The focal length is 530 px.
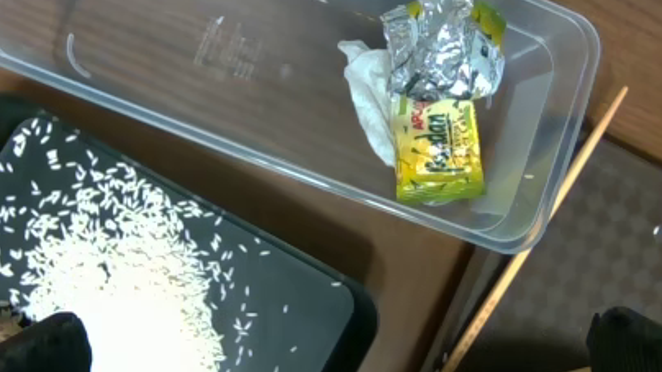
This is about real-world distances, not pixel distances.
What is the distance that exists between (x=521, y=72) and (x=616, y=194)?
0.376 ft

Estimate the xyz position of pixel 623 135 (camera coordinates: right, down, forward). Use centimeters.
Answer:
(20.9, -3.6, 37.4)

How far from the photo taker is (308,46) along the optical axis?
0.356m

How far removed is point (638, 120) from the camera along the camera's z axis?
375 millimetres

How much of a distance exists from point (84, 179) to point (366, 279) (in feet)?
0.635

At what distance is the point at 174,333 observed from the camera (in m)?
0.346

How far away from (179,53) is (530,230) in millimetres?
244

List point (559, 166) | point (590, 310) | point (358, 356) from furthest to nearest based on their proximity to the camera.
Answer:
point (590, 310) > point (358, 356) > point (559, 166)

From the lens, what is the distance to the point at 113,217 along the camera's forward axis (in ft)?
1.129

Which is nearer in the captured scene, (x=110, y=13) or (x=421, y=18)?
(x=421, y=18)

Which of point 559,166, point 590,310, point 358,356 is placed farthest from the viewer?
point 590,310

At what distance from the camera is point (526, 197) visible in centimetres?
28.7

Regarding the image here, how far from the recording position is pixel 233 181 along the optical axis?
0.354 metres

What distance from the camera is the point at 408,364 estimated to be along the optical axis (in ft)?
1.179

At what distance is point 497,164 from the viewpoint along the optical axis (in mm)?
342

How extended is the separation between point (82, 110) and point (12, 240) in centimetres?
9.2

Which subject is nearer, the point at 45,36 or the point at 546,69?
the point at 546,69

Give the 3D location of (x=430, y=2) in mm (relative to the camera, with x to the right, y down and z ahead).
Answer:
(53, -98, 278)

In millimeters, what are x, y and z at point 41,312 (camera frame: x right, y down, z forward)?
(-181, 78, 340)

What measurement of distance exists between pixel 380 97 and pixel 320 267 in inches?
4.58

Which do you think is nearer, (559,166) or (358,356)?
(559,166)

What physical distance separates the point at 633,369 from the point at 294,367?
291mm

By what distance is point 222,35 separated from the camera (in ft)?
1.156
